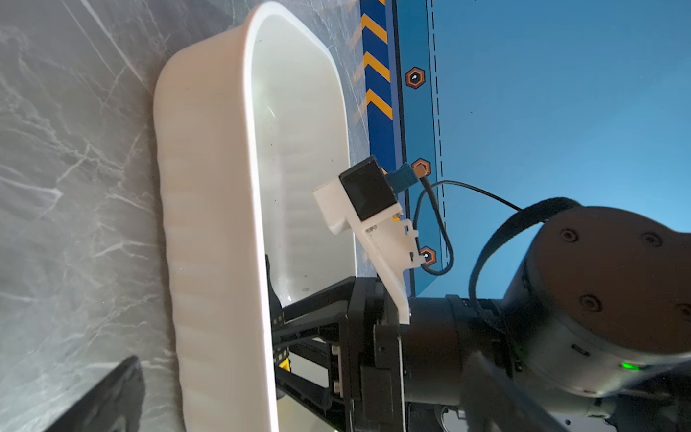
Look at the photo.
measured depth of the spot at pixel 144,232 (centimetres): 15
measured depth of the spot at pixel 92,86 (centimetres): 13
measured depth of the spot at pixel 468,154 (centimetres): 78
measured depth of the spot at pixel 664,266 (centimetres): 15
